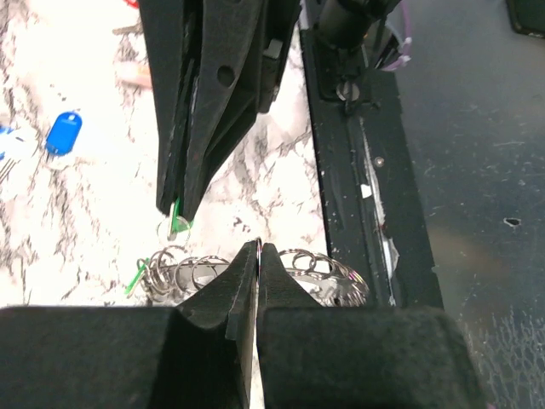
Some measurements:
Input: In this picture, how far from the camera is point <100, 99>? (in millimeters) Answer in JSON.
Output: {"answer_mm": 339}
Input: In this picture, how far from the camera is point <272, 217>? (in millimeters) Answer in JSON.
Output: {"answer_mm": 347}
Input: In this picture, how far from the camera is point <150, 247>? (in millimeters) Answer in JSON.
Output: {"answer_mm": 308}
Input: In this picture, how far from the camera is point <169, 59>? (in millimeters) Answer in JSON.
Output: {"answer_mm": 140}
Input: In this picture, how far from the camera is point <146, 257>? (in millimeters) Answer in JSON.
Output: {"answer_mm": 304}
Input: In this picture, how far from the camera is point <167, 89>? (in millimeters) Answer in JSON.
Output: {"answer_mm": 148}
